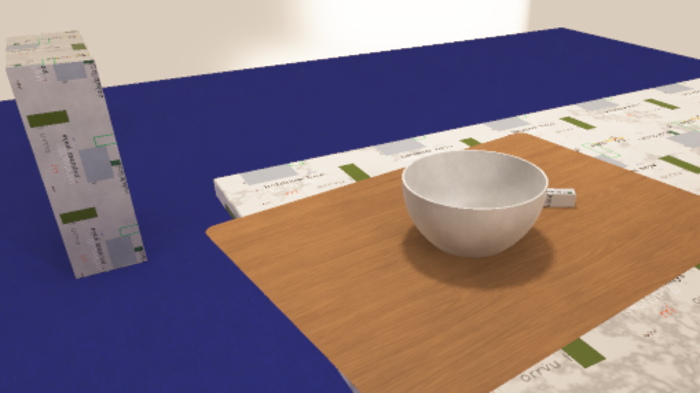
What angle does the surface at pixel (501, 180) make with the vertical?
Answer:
around 17°
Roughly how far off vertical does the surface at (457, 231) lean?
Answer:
around 15°
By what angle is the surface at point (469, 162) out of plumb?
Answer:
around 6°
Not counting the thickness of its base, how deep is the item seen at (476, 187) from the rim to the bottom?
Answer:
around 0.08 meters
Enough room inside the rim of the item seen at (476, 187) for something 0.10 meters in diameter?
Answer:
yes
